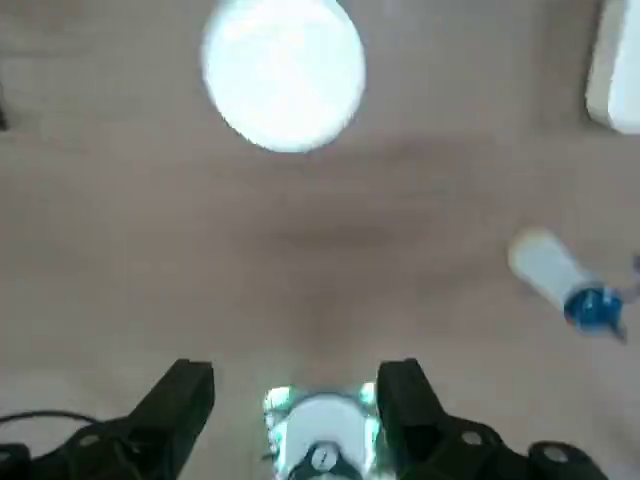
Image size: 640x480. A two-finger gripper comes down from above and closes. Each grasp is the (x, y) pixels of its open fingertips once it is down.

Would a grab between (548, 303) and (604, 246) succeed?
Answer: No

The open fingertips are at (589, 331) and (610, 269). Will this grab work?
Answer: Yes

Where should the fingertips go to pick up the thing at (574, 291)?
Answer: [[547, 313], [619, 291]]

